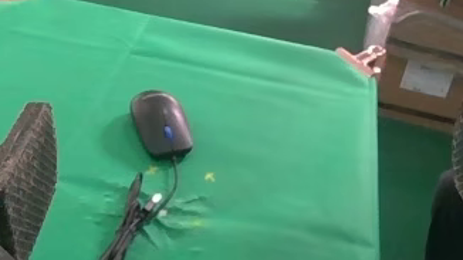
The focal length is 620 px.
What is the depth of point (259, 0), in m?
2.673
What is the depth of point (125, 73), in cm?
80.7
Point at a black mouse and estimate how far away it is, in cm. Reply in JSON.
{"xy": [162, 122], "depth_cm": 68.9}
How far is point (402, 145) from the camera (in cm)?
190.3
